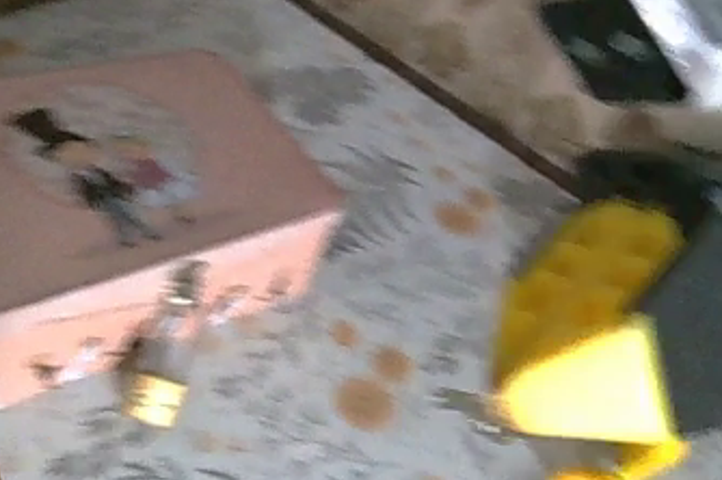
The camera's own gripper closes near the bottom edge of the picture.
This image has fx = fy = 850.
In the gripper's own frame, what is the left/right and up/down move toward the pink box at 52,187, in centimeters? Left: 20 centimeters and down: 15 centimeters.
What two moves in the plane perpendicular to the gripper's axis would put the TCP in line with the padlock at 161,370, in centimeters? Left: 15 centimeters and down: 25 centimeters.
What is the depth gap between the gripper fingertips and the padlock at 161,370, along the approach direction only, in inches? 13 inches.
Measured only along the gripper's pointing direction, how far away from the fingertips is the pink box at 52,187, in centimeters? 35 centimeters.
